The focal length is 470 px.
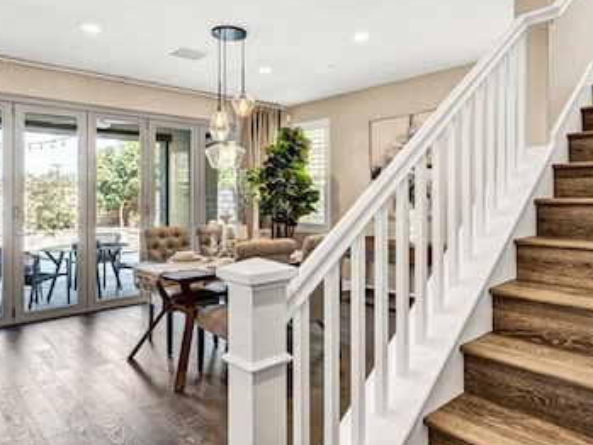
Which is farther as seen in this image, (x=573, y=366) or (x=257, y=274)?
(x=573, y=366)

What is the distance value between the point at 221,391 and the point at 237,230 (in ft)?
8.04

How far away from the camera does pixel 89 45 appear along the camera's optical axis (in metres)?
4.12

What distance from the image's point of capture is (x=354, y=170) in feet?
19.5

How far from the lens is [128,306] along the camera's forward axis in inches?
217

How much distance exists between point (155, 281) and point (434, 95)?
345 centimetres

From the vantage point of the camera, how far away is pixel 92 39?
399cm

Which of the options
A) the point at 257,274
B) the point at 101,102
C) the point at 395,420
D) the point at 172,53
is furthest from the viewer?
the point at 101,102

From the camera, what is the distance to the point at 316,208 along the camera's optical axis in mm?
6435

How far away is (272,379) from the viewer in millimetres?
1195

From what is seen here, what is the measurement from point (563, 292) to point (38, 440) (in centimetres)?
258

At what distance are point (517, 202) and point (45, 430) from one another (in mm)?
2665

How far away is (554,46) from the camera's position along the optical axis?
92.1 inches

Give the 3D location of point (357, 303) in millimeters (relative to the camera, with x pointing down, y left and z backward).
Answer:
(244, -191, -1454)

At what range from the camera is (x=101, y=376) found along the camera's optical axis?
132 inches

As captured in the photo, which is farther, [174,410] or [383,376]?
[174,410]

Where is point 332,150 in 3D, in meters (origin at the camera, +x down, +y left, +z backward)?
(-0.99, -0.49, -6.22)

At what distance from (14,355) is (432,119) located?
379cm

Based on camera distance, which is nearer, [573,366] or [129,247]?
[573,366]

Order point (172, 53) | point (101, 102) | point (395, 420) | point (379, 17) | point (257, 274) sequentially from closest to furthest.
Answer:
point (257, 274)
point (395, 420)
point (379, 17)
point (172, 53)
point (101, 102)

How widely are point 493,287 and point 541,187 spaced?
697 mm

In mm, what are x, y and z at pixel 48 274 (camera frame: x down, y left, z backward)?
(517, 2554, -4994)

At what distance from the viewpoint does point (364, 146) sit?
19.0 feet
